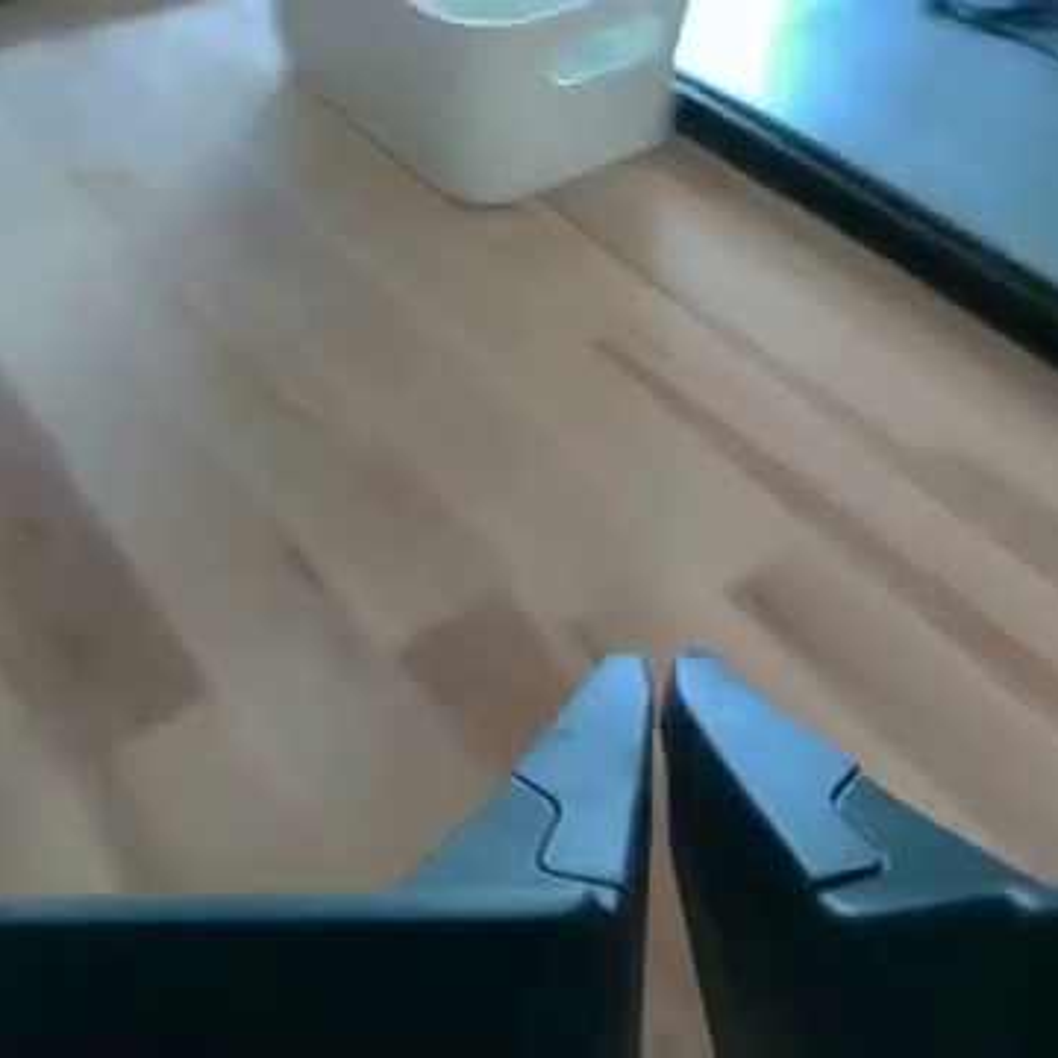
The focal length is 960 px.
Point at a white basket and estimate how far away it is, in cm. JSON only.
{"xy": [509, 89], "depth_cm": 37.0}
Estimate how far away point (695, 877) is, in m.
0.087
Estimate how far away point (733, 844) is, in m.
0.075
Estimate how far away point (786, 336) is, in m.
0.372
